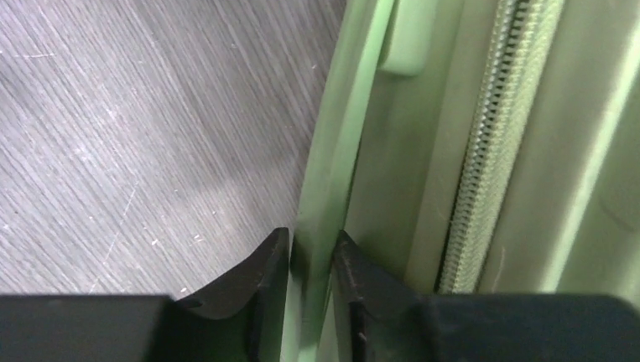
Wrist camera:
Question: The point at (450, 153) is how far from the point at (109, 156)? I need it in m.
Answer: 0.158

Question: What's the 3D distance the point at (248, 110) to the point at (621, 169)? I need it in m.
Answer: 0.155

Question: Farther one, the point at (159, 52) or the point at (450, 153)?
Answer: point at (159, 52)

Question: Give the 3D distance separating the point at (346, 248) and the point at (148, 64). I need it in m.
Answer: 0.129

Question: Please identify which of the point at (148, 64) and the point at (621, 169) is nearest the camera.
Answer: point at (621, 169)

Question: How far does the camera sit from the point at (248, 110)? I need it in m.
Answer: 0.191

